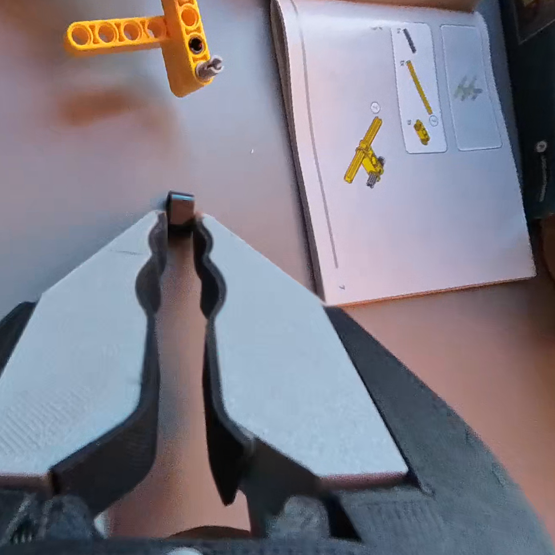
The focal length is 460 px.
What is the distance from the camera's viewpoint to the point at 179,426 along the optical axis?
0.144m

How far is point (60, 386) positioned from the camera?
0.071 m

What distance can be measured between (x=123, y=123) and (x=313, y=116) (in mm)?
72

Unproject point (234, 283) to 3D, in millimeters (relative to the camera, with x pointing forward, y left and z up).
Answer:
(102, 11, -1)

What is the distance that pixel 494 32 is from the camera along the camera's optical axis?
0.765 feet

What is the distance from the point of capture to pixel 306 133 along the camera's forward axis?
6.93 inches

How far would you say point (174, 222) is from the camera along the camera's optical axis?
146 millimetres

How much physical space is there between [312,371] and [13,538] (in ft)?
0.170

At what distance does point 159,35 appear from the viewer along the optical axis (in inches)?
5.27

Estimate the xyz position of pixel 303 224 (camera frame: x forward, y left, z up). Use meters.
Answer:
(0.175, -0.007, 0.020)

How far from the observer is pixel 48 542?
0.163ft

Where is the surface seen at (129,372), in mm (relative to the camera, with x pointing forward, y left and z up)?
(76, 26, -16)

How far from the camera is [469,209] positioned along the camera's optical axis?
207mm

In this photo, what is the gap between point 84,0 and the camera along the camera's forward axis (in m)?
0.145
